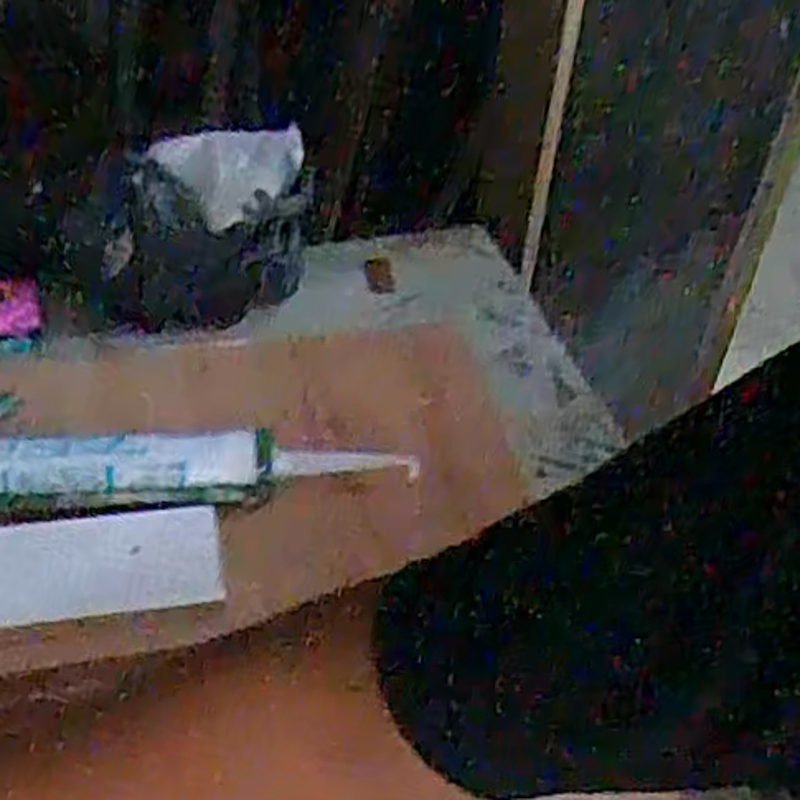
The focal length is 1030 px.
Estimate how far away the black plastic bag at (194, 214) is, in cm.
86.6
